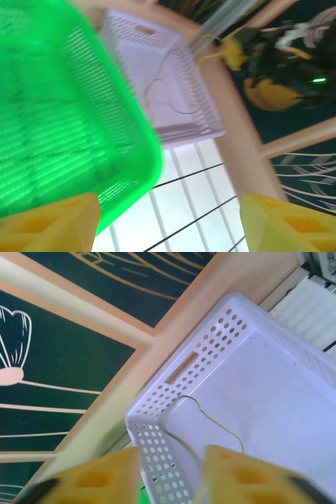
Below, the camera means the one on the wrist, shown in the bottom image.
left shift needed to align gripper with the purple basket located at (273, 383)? no
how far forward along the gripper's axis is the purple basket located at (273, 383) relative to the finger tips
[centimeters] Something like 18 cm.
